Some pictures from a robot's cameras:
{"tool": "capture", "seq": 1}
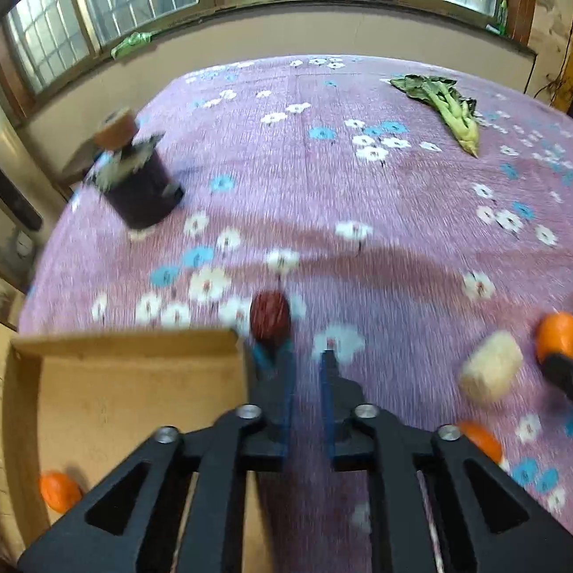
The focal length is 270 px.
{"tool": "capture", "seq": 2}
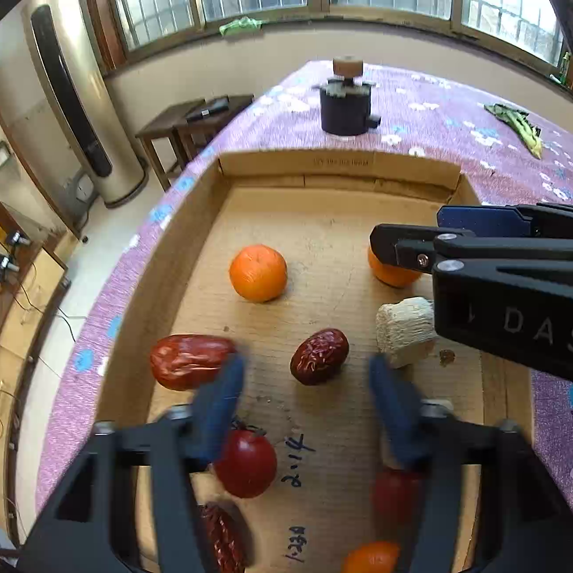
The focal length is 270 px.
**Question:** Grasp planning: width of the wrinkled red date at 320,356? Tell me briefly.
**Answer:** Approximately 3.2 cm.

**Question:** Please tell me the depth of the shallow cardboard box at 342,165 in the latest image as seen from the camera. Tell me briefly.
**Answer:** Looks like 19.6 cm.

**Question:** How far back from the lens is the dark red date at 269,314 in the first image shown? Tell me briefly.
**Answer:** That's 13.4 cm.

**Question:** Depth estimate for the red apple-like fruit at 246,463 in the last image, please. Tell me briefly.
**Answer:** It's roughly 9.2 cm from the lens.

